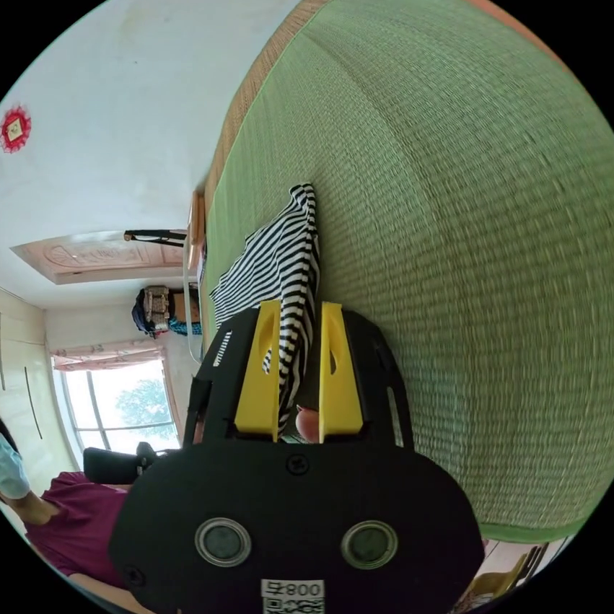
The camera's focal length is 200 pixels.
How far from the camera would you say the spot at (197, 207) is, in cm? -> 110.5 centimeters
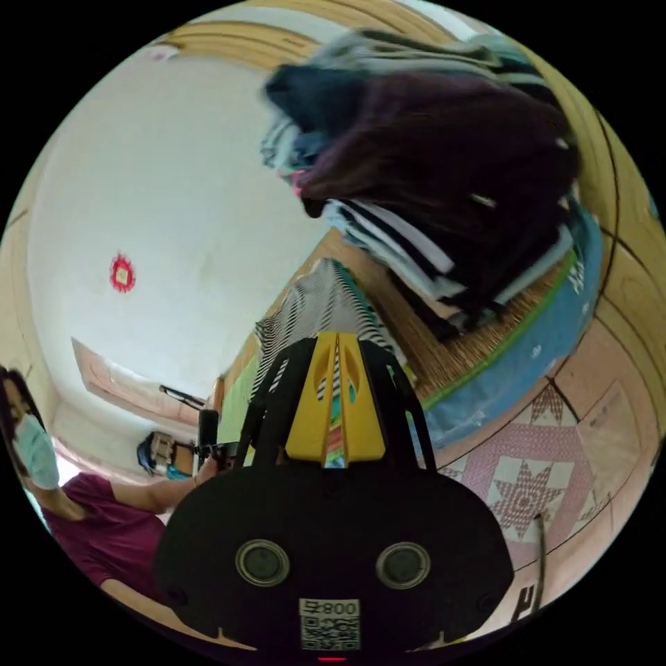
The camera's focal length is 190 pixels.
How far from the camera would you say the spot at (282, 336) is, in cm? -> 49.6 centimeters
